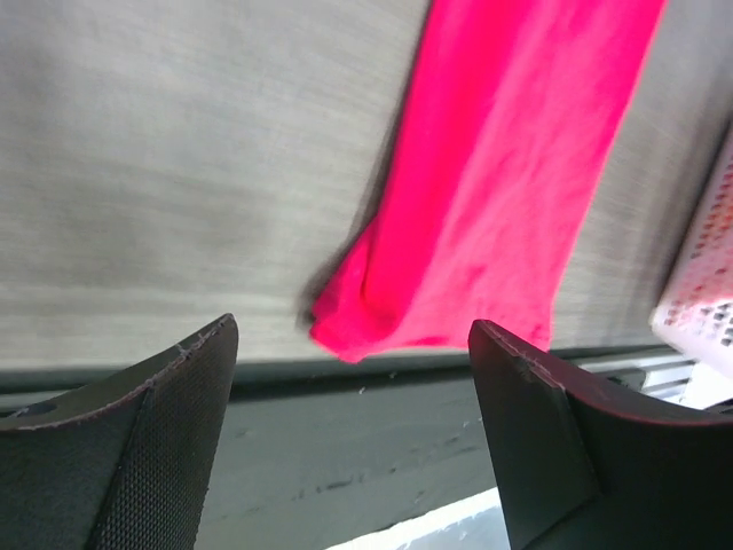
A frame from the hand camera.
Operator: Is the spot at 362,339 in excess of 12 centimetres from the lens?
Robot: yes
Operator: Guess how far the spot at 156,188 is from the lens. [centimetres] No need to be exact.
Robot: approx. 16 centimetres
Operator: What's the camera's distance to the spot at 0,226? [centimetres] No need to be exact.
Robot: approx. 14 centimetres
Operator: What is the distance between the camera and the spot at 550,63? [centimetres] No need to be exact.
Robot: approx. 25 centimetres
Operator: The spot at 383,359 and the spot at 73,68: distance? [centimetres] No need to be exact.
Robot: approx. 19 centimetres
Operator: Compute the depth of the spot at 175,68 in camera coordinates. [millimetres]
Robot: approx. 155 millimetres
